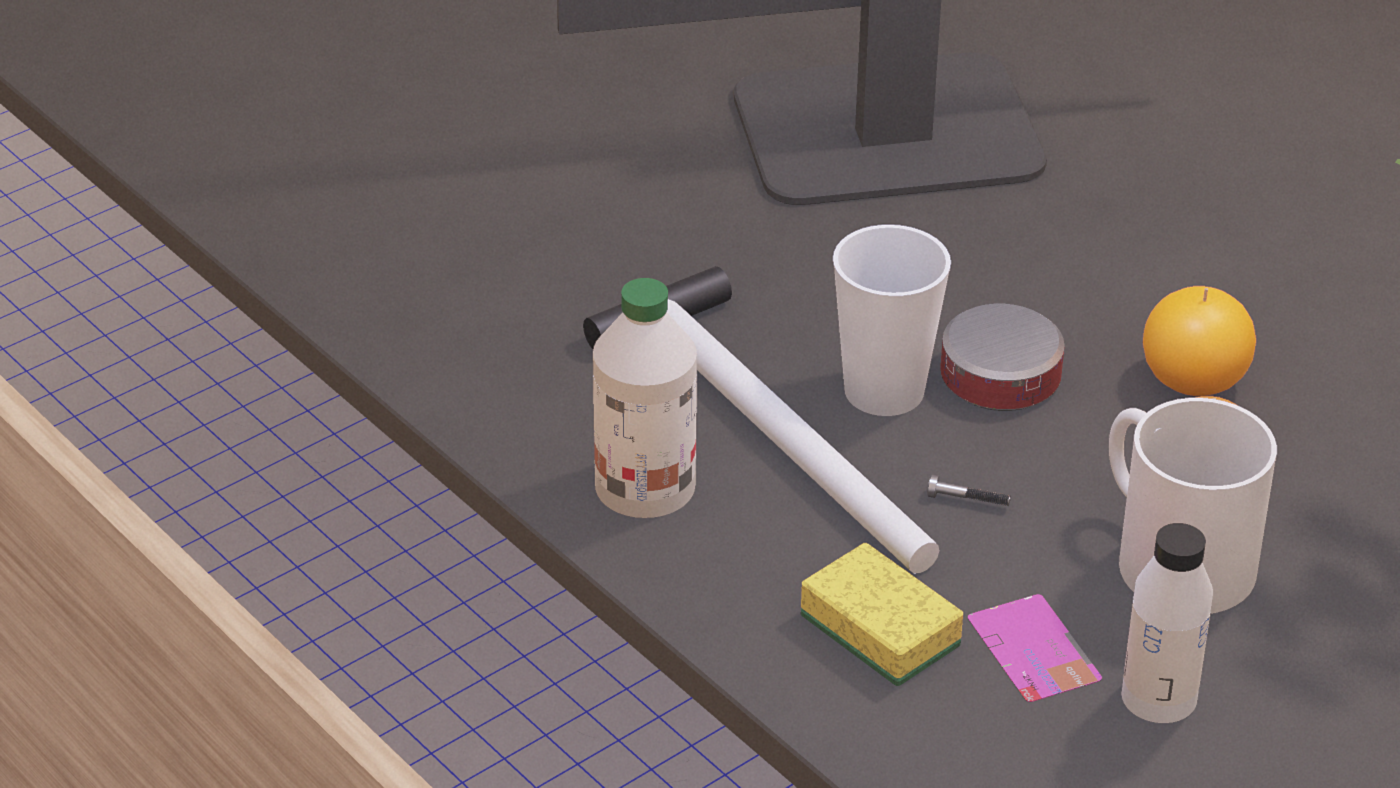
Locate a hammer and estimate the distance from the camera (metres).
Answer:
[782,420], 2.218 metres

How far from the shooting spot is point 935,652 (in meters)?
2.06

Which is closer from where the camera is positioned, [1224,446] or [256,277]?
[1224,446]

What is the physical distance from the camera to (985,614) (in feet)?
6.91

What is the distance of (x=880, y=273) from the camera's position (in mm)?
2258

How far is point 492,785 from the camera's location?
283.3 cm

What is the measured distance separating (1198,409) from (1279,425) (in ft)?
0.54

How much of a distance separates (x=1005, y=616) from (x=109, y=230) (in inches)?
63.39

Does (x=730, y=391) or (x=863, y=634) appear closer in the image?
(x=863, y=634)

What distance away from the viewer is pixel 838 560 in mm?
2101

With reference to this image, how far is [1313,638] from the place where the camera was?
209.3cm

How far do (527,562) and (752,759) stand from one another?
0.33m

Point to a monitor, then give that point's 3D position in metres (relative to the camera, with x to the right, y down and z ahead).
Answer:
[862, 106], at (0.124, -0.219, 2.477)

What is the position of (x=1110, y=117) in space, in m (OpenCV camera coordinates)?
(0.321, -0.216, 2.545)

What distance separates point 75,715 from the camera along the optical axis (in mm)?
2118

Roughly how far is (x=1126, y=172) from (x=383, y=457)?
959 mm

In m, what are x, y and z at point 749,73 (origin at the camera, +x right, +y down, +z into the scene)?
(0.039, -0.255, 2.588)

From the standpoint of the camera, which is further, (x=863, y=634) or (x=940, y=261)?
(x=940, y=261)

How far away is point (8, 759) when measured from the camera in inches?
89.48
